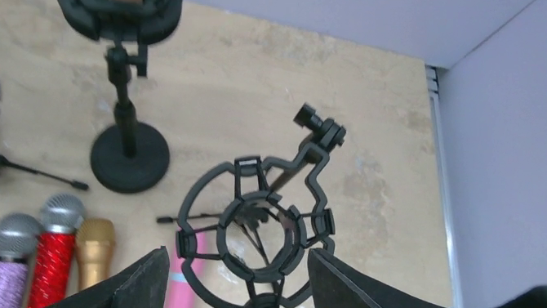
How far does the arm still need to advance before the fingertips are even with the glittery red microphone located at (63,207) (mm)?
About 200 millimetres.
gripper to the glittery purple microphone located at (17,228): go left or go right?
Left.
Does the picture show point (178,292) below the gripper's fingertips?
Yes.
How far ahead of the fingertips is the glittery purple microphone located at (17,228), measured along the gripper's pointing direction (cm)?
About 17.3 centimetres.
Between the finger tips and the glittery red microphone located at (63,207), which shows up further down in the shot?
The finger tips.
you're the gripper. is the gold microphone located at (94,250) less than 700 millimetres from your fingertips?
Yes.
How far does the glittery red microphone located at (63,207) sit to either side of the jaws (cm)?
21.2 centimetres to the left.
